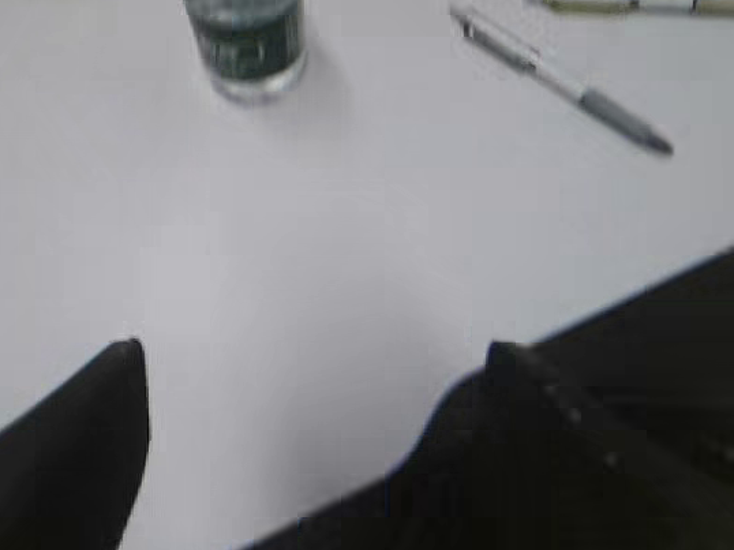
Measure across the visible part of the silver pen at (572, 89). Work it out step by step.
True size ≈ 14.7 cm
Edges: (451, 10), (670, 153)
Apparent size = sqrt((670 - 451)^2 + (153 - 10)^2) = 262 px
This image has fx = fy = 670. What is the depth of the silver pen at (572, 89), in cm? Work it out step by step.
Depth = focal length * true size / apparent size = 670 * 14.7 / 262 = 37.6 cm
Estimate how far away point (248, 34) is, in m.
0.301
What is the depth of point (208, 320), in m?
0.342
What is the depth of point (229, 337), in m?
0.339
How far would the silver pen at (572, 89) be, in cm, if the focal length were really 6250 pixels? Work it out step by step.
Depth = focal length * true size / apparent size = 6250 * 14.7 / 262 = 350.7 cm
